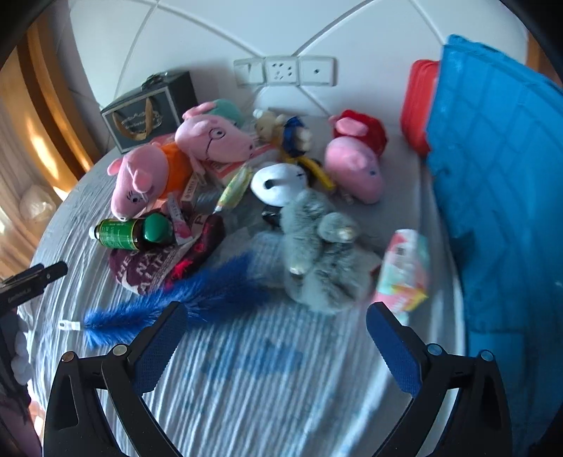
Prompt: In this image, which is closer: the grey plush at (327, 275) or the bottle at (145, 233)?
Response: The grey plush, by the look of it.

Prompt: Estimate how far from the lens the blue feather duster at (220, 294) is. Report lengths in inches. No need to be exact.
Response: Maybe 9 inches.

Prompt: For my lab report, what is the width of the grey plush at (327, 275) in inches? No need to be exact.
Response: Something like 4 inches.

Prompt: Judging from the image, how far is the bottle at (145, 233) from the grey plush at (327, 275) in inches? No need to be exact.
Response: roughly 10 inches

